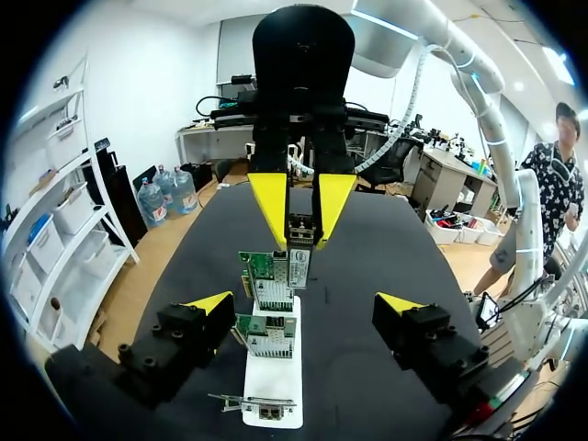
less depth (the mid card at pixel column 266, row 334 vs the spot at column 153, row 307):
the mid card at pixel column 266, row 334
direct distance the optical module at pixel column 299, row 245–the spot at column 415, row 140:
2.08 metres
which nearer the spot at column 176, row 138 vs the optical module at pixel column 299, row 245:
the optical module at pixel column 299, row 245
